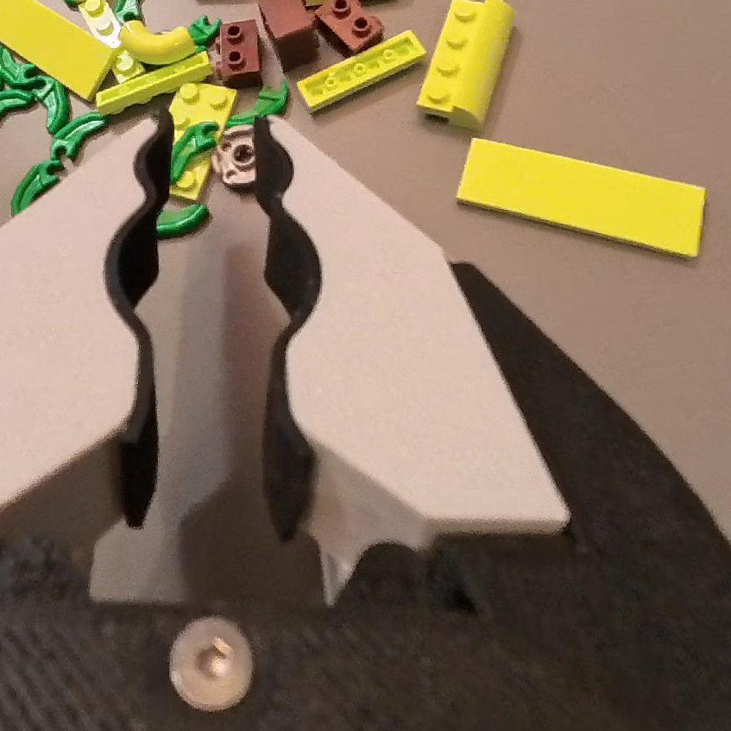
Prompt: Check the photo: how much farther is the point at (476, 114) than the point at (544, 492)?
Response: Approximately 86 mm

Prompt: Check the photo: how much farther is the point at (328, 281) than the point at (678, 687)?
Response: Approximately 25 mm

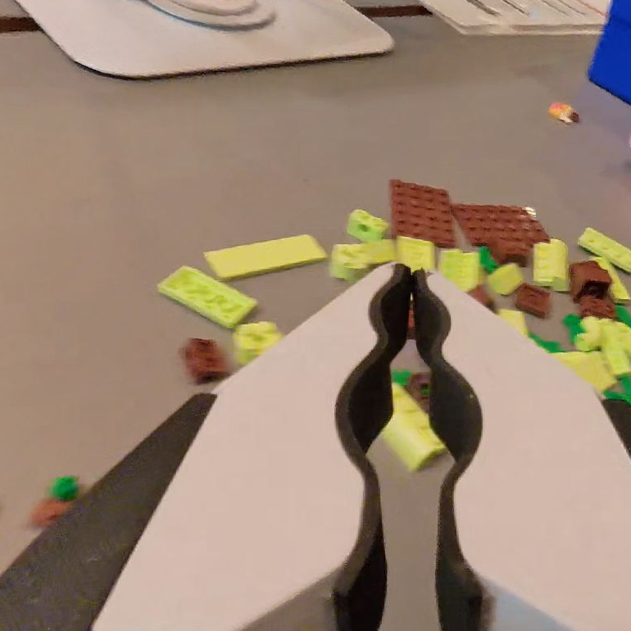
Prompt: Check the photo: how much farther is the point at (86, 70) than the point at (52, 164)?
Response: Approximately 67 mm

Prompt: Check the photo: how much farther is the point at (44, 128) than the point at (174, 246)?
Response: Approximately 47 mm

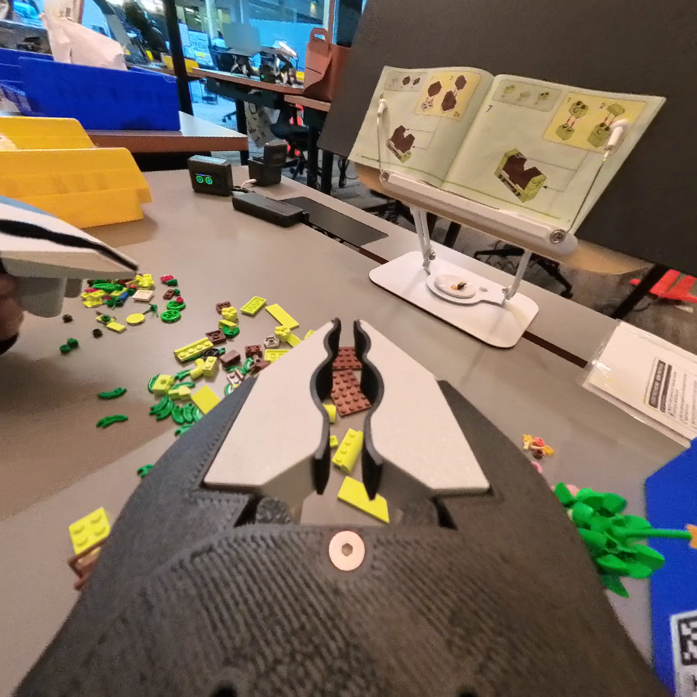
Prompt: Check the photo: how much farther is the point at (154, 359) than the point at (379, 524)?
Response: Approximately 77 mm

Prompt: Check the photo: how much farther is the point at (10, 135) than the point at (223, 346)?
Response: Approximately 159 mm

